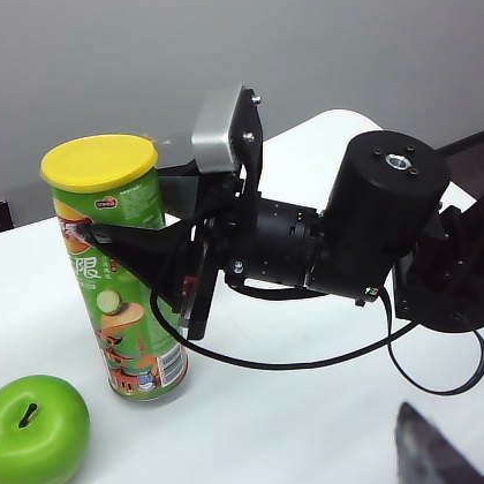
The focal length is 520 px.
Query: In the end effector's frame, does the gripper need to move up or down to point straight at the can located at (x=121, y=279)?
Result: down
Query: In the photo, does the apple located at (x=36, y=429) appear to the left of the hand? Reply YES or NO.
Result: YES
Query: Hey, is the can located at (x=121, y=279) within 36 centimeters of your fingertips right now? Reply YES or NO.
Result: YES
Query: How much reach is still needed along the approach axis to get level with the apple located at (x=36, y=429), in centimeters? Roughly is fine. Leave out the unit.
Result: 17
